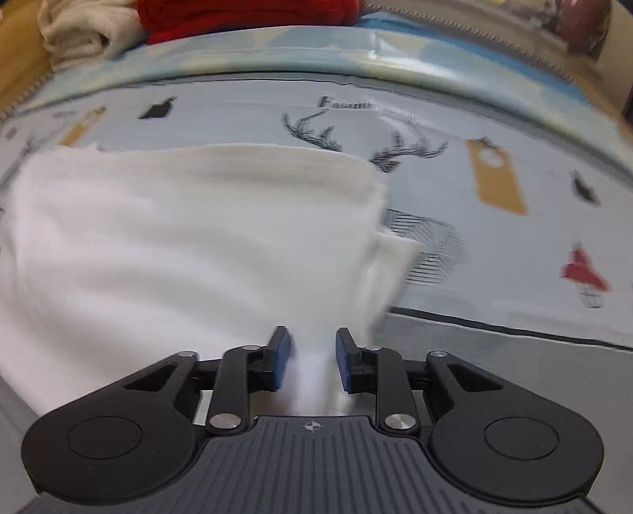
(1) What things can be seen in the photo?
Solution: folded cloths, a printed sheet, a gripper
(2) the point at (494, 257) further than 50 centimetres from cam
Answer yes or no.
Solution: No
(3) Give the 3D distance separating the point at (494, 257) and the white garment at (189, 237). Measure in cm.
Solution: Roughly 23.2 centimetres in a straight line.
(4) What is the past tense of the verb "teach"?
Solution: The past tense of "teach" is "taught".
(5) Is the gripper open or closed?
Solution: open
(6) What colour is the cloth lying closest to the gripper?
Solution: The cloth closest to the gripper is white.
